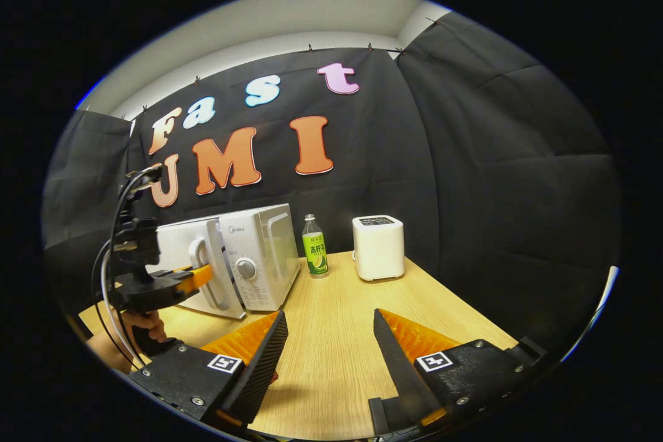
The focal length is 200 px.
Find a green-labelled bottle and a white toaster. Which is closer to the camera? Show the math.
Green-labelled bottle: at (315, 251), depth ≈ 55.6 cm
White toaster: at (377, 245), depth ≈ 45.4 cm
Compare the depths: 45.4 < 55.6
Closer to the camera: white toaster
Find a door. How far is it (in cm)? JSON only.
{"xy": [179, 245], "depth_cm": 30.2}
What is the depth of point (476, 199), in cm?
59.4
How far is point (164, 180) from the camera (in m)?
0.74
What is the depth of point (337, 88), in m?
0.70
